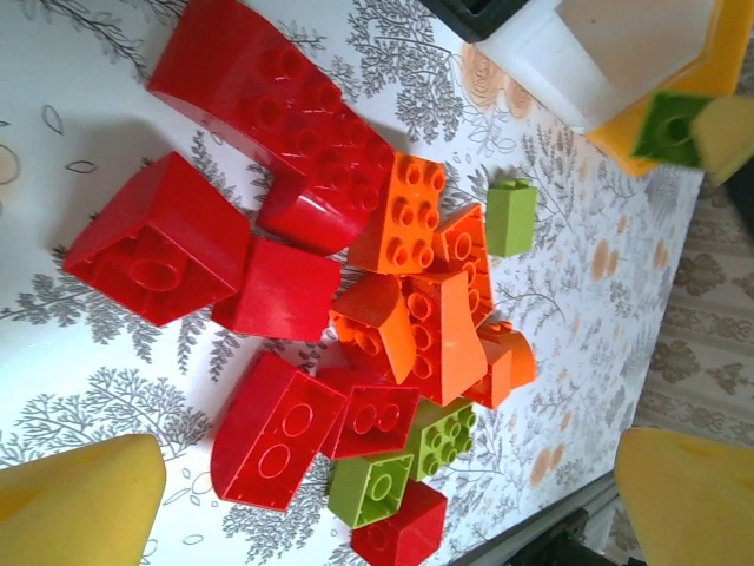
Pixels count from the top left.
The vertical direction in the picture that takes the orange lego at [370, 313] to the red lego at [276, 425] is down.
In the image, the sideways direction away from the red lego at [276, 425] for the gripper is right.
